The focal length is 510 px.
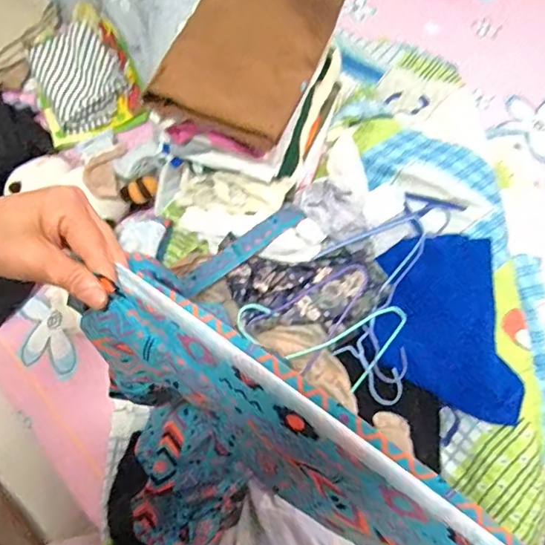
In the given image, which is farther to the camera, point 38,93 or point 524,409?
point 38,93

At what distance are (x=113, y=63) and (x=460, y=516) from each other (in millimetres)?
1063

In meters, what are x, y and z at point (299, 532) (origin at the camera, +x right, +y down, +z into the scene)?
(0.033, 0.320, 0.634)

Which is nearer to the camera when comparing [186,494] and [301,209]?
[186,494]

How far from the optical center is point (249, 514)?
2.233ft

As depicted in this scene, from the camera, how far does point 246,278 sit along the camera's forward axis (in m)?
0.740

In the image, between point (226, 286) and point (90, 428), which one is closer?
point (226, 286)

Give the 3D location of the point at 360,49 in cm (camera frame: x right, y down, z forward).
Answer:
(17.6, -44.7, 100.6)

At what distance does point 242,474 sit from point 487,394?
1.137 feet

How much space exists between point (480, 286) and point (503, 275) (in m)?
0.035

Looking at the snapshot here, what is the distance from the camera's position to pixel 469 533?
0.301 m

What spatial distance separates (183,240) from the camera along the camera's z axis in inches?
31.44

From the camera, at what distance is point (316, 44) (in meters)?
0.670

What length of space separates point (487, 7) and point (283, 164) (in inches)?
29.27

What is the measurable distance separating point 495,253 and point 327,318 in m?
0.260

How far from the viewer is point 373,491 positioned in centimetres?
30.9

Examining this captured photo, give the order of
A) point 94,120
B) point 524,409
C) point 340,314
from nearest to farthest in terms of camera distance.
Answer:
point 524,409 < point 340,314 < point 94,120

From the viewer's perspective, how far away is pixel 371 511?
330 mm

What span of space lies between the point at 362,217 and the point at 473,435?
35.0 centimetres

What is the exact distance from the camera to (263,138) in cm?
63.5

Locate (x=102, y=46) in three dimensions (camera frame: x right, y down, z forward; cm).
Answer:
(-36.8, -49.1, 107.1)

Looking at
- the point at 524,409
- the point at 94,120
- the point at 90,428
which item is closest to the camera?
the point at 524,409

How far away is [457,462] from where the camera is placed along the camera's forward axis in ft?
2.297
